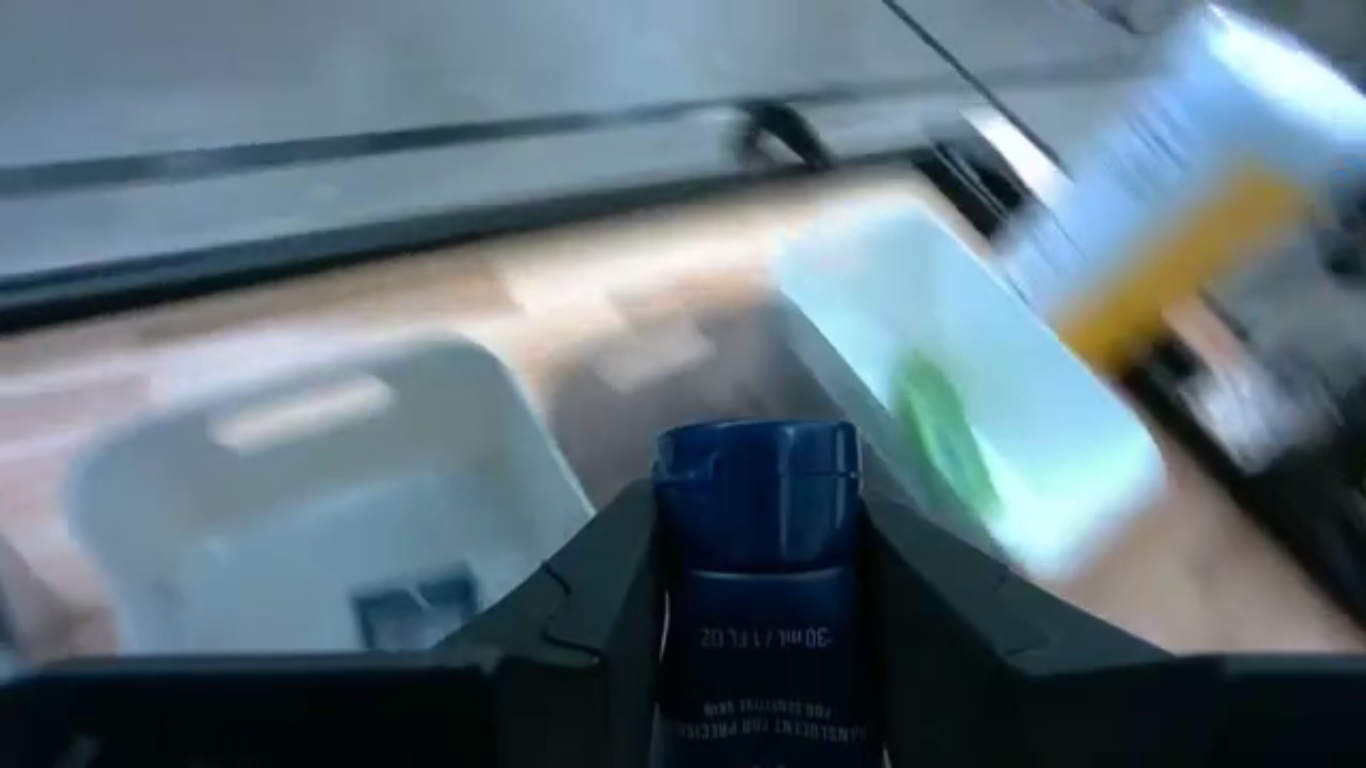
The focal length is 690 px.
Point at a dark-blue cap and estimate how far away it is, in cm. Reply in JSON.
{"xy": [758, 557], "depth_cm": 8.2}
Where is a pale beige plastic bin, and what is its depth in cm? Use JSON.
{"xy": [323, 481], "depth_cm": 28.9}
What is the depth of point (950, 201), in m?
0.573
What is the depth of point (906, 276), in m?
0.438
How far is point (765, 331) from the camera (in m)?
0.355
